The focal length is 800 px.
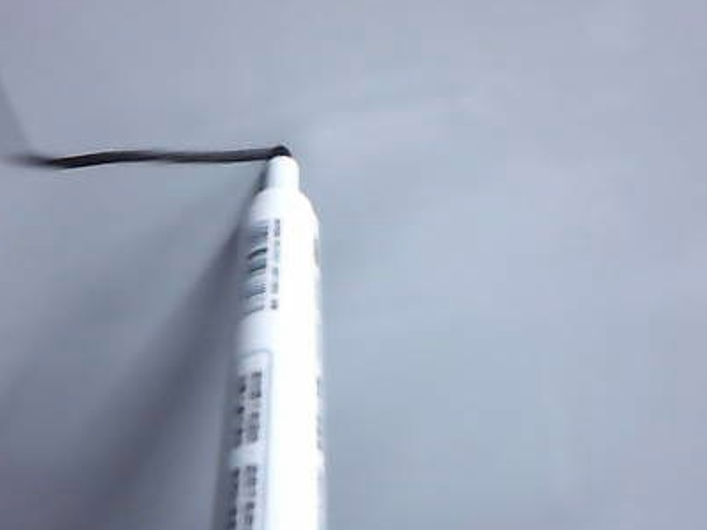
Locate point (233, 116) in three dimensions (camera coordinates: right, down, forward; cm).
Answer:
(-2.4, -2.9, 16.2)

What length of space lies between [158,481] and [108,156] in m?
0.079

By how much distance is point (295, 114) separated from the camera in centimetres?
16.1

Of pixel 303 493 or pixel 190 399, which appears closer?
pixel 303 493

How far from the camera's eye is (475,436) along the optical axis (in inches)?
7.24

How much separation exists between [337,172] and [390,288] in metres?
0.027

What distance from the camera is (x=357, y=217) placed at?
0.168m

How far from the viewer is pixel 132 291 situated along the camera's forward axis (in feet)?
0.586

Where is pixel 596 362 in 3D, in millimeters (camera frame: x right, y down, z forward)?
(54, 22, 177)

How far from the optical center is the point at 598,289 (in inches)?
6.76

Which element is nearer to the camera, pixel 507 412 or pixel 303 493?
pixel 303 493

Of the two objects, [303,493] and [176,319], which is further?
[176,319]

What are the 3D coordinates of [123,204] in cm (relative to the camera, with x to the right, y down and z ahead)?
(-4.8, -1.2, 16.9)

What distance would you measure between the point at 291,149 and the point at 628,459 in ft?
0.344

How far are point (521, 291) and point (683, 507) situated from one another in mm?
70

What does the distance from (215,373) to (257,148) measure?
5.4 cm

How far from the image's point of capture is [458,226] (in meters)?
0.168

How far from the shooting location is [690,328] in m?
0.174

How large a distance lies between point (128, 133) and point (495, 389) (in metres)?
0.095

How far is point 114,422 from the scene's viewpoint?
18.7cm

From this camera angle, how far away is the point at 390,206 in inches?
6.58
